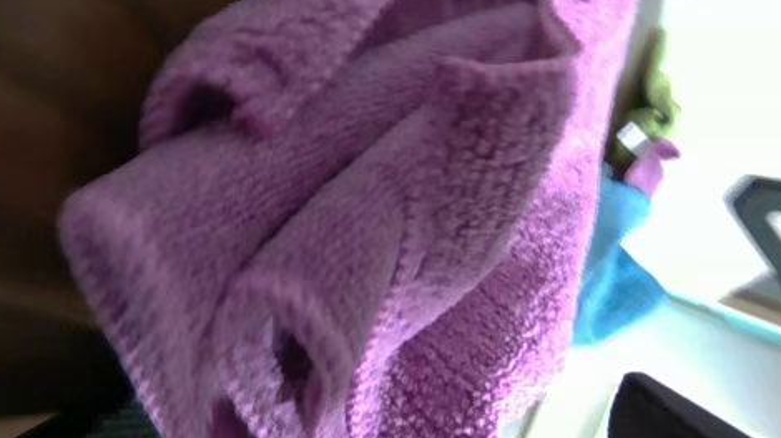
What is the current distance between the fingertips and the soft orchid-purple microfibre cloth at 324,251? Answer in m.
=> Around 0.040 meters to the soft orchid-purple microfibre cloth at 324,251.
